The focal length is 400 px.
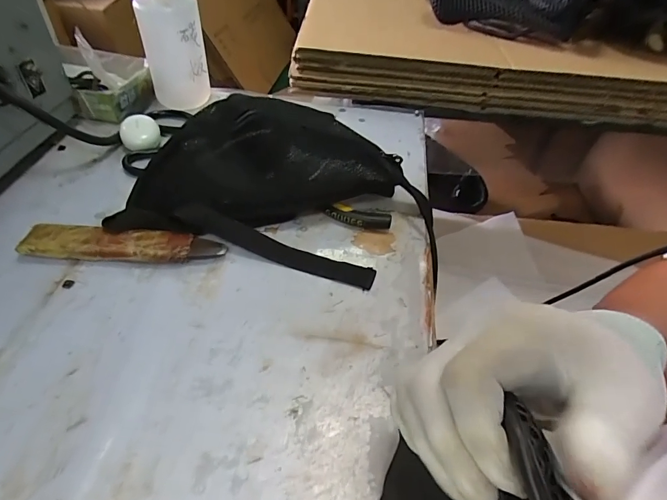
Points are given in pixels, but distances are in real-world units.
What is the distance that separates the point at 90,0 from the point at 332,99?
169.1 cm

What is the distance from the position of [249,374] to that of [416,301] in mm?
160

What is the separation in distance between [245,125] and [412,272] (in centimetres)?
22.1

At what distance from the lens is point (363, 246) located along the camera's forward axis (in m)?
0.41

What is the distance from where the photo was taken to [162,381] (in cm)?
29.9

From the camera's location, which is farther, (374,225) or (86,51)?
(86,51)

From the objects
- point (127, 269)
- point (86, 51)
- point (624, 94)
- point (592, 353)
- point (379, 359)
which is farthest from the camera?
point (624, 94)

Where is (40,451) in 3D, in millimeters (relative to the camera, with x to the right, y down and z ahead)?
(-195, 133, 258)

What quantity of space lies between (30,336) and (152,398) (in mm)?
124

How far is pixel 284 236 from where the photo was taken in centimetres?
41.4

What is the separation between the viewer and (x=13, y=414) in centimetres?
27.2

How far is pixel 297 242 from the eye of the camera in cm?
40.7

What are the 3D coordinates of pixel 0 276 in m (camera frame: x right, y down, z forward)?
(-0.302, 0.024, 0.351)

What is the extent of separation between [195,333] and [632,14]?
0.87 meters

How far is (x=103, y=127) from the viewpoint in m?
0.53

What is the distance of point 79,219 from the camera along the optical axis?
0.41m

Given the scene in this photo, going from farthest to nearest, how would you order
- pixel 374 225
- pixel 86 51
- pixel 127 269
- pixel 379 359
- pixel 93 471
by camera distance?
1. pixel 86 51
2. pixel 374 225
3. pixel 127 269
4. pixel 379 359
5. pixel 93 471

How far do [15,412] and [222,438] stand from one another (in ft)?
0.49

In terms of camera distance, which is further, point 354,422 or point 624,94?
point 624,94

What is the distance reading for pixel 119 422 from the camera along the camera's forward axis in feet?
0.90

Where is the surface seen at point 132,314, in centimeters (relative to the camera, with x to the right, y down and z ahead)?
(-17.2, 5.5, 33.6)

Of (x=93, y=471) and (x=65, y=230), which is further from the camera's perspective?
(x=65, y=230)

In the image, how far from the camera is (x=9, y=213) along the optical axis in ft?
1.34
